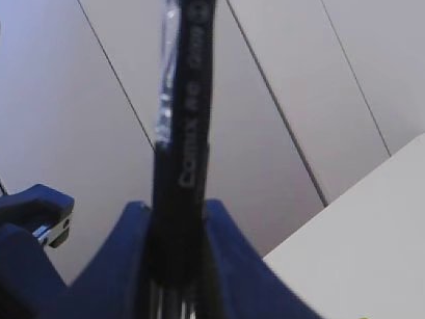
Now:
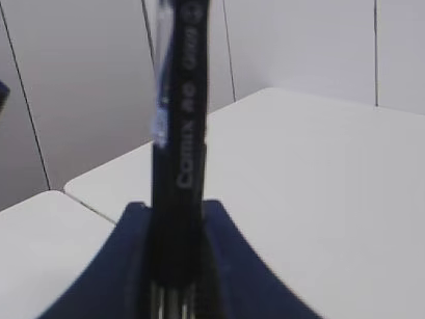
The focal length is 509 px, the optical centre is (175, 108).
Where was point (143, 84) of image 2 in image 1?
[287, 159]
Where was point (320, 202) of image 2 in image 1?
out of view
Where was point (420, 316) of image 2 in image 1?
out of view
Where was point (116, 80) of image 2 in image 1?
[259, 162]
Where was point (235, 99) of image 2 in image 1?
[389, 152]
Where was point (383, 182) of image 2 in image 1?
out of view
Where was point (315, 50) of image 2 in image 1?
out of view
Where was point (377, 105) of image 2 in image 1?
out of view
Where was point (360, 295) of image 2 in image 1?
out of view
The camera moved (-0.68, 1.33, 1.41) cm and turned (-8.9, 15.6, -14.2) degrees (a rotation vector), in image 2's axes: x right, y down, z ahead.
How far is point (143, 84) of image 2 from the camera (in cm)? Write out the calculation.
Same point in image 1: (287, 159)
Lens distortion: small
Without the rotation = (287, 159) rotated by (8.9, -15.6, 14.2) degrees = (142, 88)
Disparity in y = 88 − 84 = 4 px, too small to triangulate
Depth ≈ 167.0 cm
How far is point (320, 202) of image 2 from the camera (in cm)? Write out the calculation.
Same point in image 1: out of view, so can't triangulate
Depth ≈ 77.7 cm
